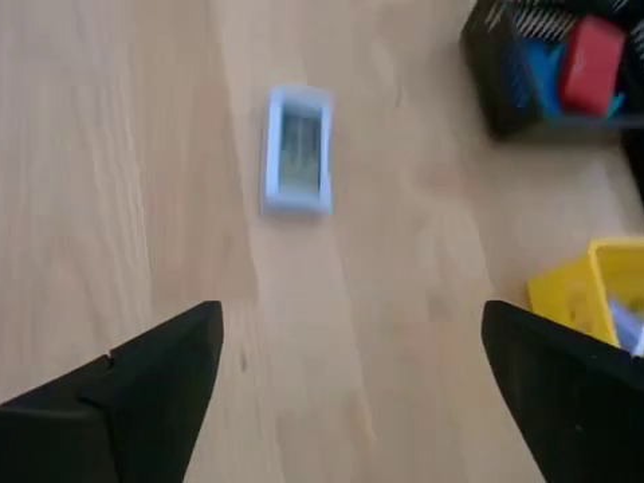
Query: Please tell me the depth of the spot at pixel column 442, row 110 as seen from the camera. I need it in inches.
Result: The depth is 11.2 in.
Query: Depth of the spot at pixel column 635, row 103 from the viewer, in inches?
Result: Its depth is about 12.8 in.
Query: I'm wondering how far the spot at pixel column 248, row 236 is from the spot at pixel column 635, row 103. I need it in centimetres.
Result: About 30.6 cm.
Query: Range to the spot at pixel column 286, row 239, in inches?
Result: Maybe 8.7 in.
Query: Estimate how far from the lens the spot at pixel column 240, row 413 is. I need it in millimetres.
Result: Estimated at 193 mm.
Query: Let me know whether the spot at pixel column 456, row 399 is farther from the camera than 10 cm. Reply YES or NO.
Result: YES
